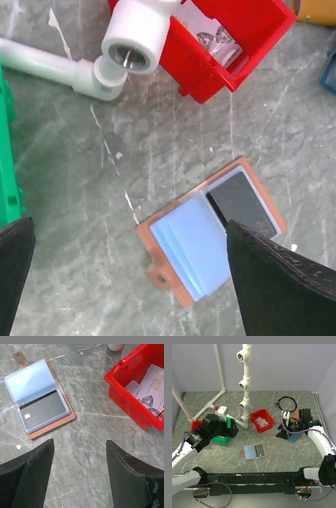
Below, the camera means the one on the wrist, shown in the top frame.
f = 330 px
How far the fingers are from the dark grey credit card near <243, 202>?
Roughly 0.26m.

